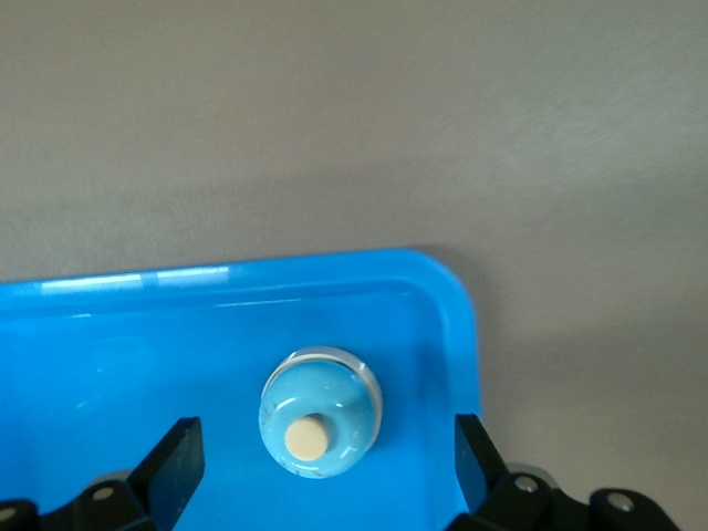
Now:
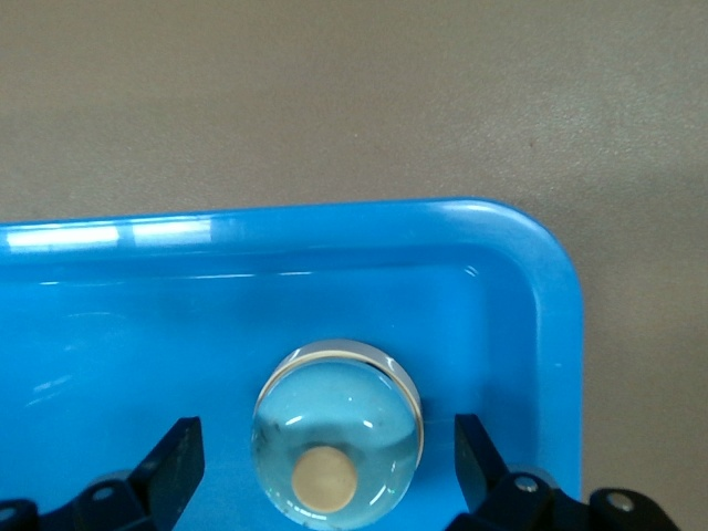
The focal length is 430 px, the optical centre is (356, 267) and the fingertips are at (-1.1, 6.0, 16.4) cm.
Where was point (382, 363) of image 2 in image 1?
[348, 361]
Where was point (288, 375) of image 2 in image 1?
[284, 371]
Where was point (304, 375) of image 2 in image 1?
[294, 371]
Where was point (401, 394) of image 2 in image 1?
[361, 382]
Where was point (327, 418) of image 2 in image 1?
[310, 399]
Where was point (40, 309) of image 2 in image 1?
[83, 335]
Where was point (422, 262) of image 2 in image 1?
[373, 290]
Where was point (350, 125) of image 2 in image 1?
[320, 196]
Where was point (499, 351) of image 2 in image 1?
[429, 350]
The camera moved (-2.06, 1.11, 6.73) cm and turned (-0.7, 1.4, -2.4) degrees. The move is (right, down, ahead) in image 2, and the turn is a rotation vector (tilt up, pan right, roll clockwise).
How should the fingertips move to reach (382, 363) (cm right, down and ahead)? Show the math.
Match in image 1: (348, 361)
Lens distortion: small
Without the rotation = (348, 361) rotated by (0.7, -1.4, 2.4) degrees = (334, 355)
Parallax in x = 334 - 382 = -48 px
Pixels from centre = 334 - 356 = -22 px
Depth = (focal length * move right - pixels from centre * move ahead) / parallax = (430 * (-2.06) - (-22) * 6.73) / (-48) = (-885.8 - (-148.06)) / (-48) = -737.74 / (-48) = 15.4 cm
Right of the camera = (x - centre x) * depth / focal length = (382 - 356) * 15.4 / 430 = 0.9 cm
Down from the camera = (y - centre y) * depth / focal length = (363 - 267) * 15.4 / 430 = 3.4 cm
From the fingertips = (right, down, depth) - fingertips = (0.9, 3.4, 15.4) - (-1.1, 6.0, 16.4) = (2.0, -2.6, -1.0) cm
If I closed now, would that point be between the fingertips? no
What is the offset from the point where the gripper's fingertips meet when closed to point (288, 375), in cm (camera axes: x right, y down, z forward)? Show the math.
Match in image 1: (284, 371)
Lens distortion: small
Without the rotation = (284, 371) rotated by (0.7, -1.4, 2.4) degrees = (269, 363)
Parallax in x = 269 - 288 = -19 px
Pixels from centre = 269 - 356 = -87 px
Depth = (focal length * move right - pixels from centre * move ahead) / parallax = (430 * (-2.06) - (-87) * 6.73) / (-19) = (-885.8 - (-585.51)) / (-19) = -300.29 / (-19) = 15.8 cm
Right of the camera = (x - centre x) * depth / focal length = (288 - 356) * 15.8 / 430 = -2.5 cm
Down from the camera = (y - centre y) * depth / focal length = (375 - 267) * 15.8 / 430 = 4.0 cm
From the fingertips = (right, down, depth) - fingertips = (-2.5, 4.0, 15.8) - (-1.1, 6.0, 16.4) = (-1.4, -2.0, -0.6) cm
If I closed now, would that point be between the fingertips? no
